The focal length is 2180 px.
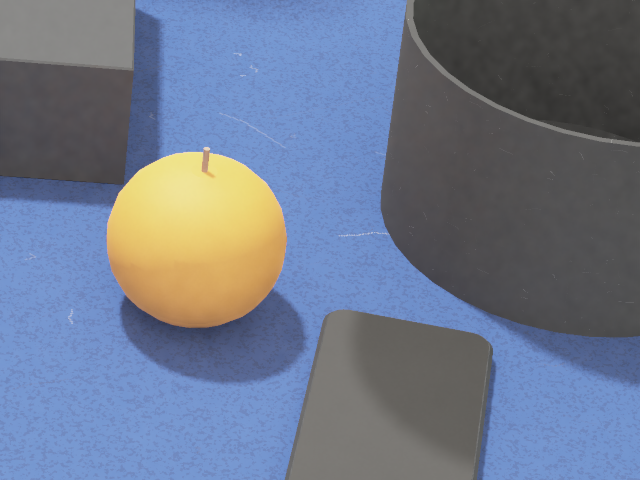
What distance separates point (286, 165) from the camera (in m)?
0.975

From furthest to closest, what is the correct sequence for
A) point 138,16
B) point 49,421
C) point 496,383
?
point 138,16 → point 496,383 → point 49,421

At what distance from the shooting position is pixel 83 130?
928mm

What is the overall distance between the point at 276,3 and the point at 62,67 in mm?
211

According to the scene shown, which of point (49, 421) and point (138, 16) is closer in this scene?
point (49, 421)

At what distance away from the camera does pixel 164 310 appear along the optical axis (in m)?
0.843

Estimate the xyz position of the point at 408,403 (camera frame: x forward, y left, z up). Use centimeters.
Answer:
(83.4, -3.4, -6.3)

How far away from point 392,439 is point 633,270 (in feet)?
0.437

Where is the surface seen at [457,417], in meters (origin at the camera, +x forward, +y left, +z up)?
(0.830, -0.052, -0.068)

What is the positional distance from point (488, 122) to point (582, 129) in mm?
177

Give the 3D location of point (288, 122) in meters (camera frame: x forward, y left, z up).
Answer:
(1.005, 0.015, 0.054)

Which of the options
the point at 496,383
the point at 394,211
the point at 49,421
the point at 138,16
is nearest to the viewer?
the point at 49,421

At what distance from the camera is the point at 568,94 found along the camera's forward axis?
1019mm

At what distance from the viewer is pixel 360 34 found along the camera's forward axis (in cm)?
108.1

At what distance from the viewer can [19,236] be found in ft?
2.971

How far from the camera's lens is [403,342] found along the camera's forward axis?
865 mm

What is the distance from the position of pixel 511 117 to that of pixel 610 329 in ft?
0.349

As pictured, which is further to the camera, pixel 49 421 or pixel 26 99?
pixel 26 99

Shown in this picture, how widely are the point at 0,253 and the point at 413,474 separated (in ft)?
0.678

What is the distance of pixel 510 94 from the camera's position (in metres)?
1.016

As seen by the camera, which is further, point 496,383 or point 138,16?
point 138,16

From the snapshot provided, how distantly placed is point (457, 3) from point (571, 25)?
0.208ft

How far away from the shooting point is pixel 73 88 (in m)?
0.916
